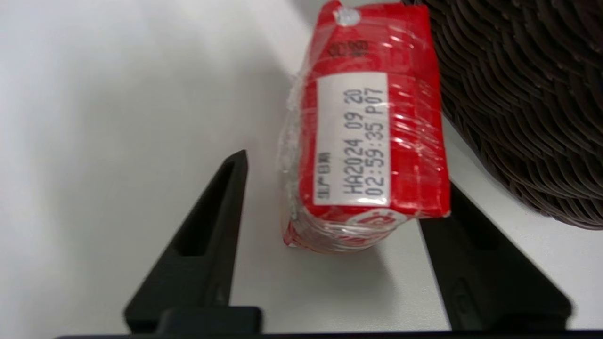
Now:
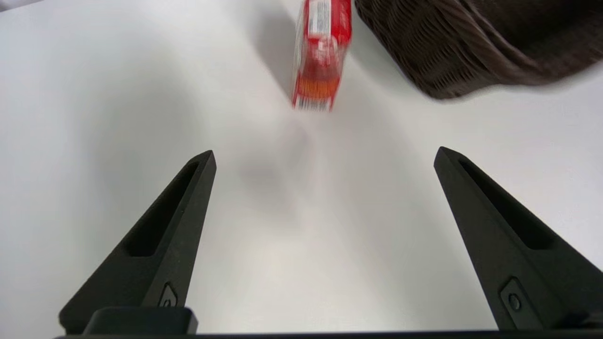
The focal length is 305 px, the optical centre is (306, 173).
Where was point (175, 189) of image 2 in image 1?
on the gripper
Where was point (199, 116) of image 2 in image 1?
[110, 263]
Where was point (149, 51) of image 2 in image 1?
[28, 133]
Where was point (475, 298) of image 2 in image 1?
out of view
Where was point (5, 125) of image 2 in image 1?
out of view
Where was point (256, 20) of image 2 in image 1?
[225, 70]
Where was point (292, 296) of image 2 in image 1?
out of view
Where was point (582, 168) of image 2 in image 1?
out of view
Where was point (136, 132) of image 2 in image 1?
out of view
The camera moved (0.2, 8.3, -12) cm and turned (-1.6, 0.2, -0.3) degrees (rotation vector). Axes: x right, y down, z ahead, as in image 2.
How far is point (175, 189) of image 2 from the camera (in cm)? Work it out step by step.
Same point in image 1: it moves with the camera, so can't triangulate
Depth ≈ 9.9 cm
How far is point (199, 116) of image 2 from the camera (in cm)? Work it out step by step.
Same point in image 1: (110, 263)
Lens distortion: small
Corrected for the turn = (110, 263) rotated by (1.6, -0.2, 0.3) degrees = (110, 253)
Shift in y = 253 - 116 = 137 px
Pixels from centre = 253 - 173 = 80 px
Depth = (focal length · move down - pixels from centre · move ahead) / shift = (305 · 8.3 - 80 · (-12)) / 137 = (2531.5 - (-960)) / 137 = 3491.5 / 137 = 25.5 cm
